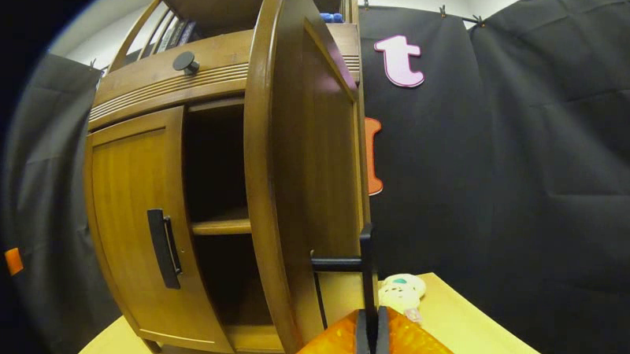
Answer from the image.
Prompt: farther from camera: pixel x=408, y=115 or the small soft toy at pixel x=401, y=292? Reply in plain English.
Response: Seen from the camera, of pixel x=408, y=115 and the small soft toy at pixel x=401, y=292 the further one is pixel x=408, y=115.

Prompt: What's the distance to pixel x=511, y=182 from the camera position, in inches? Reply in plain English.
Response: Pixel x=511, y=182 lies at roughly 30.9 inches from the camera.

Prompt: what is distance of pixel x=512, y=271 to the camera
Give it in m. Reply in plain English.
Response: Relative to the camera, pixel x=512, y=271 sits at a depth of 0.716 meters.

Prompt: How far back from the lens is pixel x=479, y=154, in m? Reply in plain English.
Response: Pixel x=479, y=154 is at a depth of 0.898 meters.

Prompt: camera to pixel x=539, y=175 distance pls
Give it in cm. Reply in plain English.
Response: The depth of pixel x=539, y=175 is 64.6 centimeters.

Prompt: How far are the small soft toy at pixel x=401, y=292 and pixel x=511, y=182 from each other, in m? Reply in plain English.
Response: The 3D distance between the small soft toy at pixel x=401, y=292 and pixel x=511, y=182 comes to 0.683 meters.

